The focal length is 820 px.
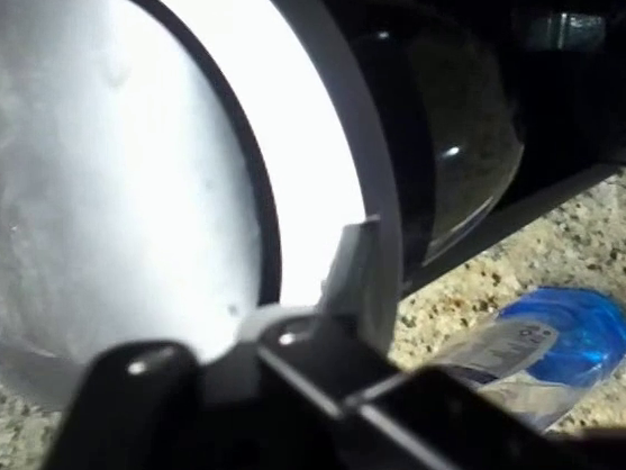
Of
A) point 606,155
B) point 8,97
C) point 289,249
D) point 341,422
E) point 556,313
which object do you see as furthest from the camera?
point 556,313

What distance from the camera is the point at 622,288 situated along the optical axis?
0.455m

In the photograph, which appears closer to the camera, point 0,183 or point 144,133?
point 144,133

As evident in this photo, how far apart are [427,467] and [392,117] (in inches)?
5.01

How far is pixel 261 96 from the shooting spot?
166 mm

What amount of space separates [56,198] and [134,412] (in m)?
0.125

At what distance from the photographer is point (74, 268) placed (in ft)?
0.728

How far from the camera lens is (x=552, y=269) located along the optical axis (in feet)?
1.608

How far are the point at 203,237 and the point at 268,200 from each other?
21mm

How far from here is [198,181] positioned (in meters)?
0.181

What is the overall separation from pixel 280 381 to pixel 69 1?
4.77 inches

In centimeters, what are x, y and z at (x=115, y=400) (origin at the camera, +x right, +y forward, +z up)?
(-2.3, 10.6, -1.9)

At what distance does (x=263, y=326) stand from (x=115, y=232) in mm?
95

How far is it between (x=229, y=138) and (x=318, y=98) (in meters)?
0.022

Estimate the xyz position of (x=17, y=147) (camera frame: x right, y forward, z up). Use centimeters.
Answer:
(-7.4, 22.6, 2.3)

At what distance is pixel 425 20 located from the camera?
240 millimetres

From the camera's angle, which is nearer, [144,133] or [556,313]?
[144,133]

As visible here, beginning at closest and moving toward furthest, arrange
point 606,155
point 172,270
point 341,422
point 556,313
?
point 341,422 → point 172,270 → point 606,155 → point 556,313

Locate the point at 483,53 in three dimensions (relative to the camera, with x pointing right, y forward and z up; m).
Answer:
(0.053, 0.252, 0.057)

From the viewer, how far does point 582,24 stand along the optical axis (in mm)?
392

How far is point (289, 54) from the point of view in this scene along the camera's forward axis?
160 millimetres

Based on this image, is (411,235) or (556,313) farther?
(556,313)

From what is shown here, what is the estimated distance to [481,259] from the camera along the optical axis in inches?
20.95
